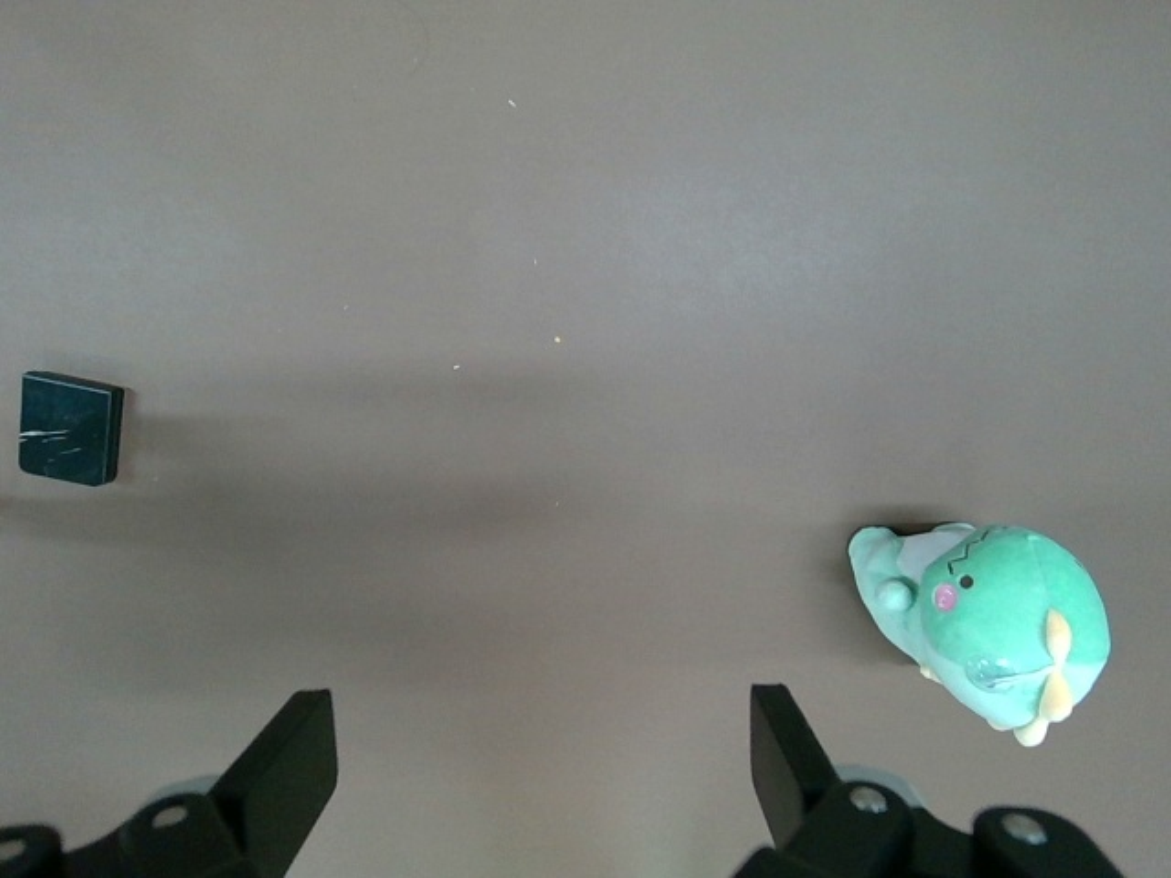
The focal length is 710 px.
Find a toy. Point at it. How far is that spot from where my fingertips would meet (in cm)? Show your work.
Where the fingertips would meet: at (543, 699), depth ≈ 16.4 cm
Toy: at (988, 624), depth ≈ 41.7 cm
Ahead = object depth - fingertip depth = 41.7 - 16.4 = 25.3 cm
Right of the fingertips ≈ 24.8 cm
Down from the fingertips ≈ 4.9 cm
Total distance = √(ahead² + right² + down²) = √(25.3² + 24.8² + 4.9²) = 35.8 cm
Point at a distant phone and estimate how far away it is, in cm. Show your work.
Location: (72, 428)
Edges: (64, 481), (75, 377)
Size in the image = √((75 - 64)² + (481 - 377)²) = 105 px
Actual size ≈ 8.6 cm
Depth = focal length · actual size / size in the image = 710 · 8.6 / 105 = 58.2 cm
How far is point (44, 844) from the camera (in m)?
0.097
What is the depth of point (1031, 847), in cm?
9.1
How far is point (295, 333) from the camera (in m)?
0.563
